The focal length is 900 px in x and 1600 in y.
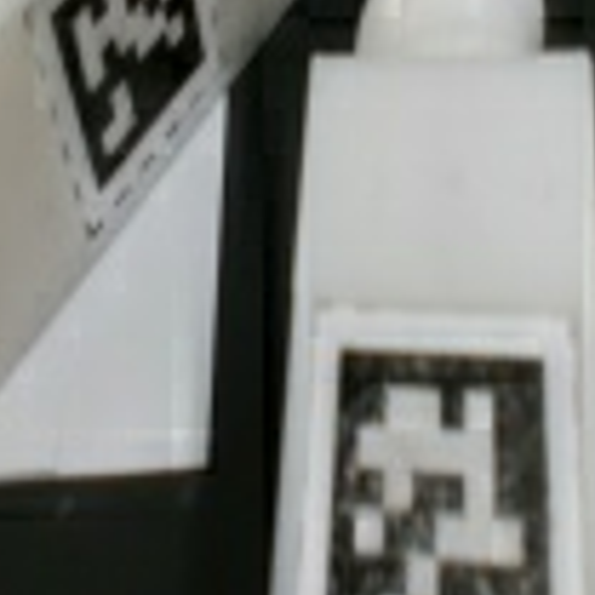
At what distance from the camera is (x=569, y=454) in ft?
0.26

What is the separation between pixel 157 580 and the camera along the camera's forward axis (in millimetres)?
115

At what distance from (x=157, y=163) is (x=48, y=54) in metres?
0.02

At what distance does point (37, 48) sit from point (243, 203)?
0.107 feet

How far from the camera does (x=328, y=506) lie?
3.20 inches

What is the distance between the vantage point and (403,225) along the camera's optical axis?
0.296 ft

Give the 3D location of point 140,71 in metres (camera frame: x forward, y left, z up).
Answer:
(0.129, 0.022, 0.018)

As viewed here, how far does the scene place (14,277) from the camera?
0.12 m

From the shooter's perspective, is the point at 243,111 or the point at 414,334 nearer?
the point at 414,334

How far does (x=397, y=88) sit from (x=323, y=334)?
1.9 centimetres

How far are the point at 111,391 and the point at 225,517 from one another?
2.1cm

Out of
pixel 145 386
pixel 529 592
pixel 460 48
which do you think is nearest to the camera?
pixel 529 592

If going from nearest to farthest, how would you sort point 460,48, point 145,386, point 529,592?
point 529,592, point 460,48, point 145,386

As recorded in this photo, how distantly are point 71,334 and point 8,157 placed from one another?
1.9 centimetres

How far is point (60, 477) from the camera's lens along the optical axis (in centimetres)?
12.2

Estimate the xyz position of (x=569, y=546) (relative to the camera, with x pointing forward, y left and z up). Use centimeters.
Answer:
(7.6, -2.3, -1.2)

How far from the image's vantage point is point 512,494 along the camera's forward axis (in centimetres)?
7.9

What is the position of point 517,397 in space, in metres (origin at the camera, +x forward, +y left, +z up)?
(0.082, -0.020, -0.005)

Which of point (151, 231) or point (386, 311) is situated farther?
point (151, 231)

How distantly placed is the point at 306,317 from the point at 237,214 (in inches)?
1.84

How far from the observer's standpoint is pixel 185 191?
0.14 m

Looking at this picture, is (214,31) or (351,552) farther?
(214,31)

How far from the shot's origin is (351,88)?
9.8 centimetres
